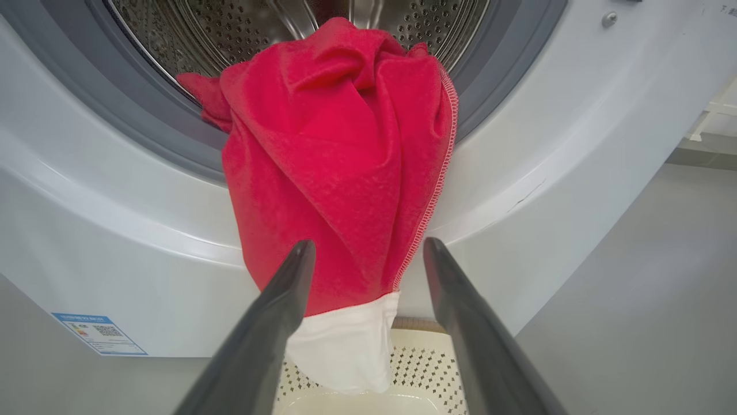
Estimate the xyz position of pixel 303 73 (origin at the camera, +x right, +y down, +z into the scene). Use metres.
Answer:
(-0.045, -0.101, 0.191)

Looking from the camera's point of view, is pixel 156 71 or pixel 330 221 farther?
pixel 156 71

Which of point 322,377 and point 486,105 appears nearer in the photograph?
point 486,105

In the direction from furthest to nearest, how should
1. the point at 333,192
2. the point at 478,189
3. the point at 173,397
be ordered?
the point at 173,397
the point at 478,189
the point at 333,192

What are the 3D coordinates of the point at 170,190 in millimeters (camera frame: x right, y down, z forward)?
(-167, -25, 232)

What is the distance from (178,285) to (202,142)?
161mm

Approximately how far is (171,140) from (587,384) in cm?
62.3

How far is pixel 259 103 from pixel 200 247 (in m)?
0.152

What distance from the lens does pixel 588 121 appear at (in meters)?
0.188

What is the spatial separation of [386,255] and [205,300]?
22.8 cm

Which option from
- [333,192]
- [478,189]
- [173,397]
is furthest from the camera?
[173,397]

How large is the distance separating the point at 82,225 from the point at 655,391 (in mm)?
776

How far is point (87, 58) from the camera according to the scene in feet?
0.597

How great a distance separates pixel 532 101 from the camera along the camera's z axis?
0.192m

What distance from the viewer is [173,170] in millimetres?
220

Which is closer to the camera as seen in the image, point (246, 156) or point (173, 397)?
point (246, 156)

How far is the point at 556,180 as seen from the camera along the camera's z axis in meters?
0.217

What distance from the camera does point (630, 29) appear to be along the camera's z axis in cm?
15.7

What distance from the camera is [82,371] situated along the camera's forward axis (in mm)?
392

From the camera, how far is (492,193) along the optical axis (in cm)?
23.1

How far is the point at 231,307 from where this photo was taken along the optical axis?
0.322 metres

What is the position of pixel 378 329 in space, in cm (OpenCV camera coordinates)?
(0.8, 9.1, 23.3)

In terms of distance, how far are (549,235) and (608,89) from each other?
13.1 centimetres
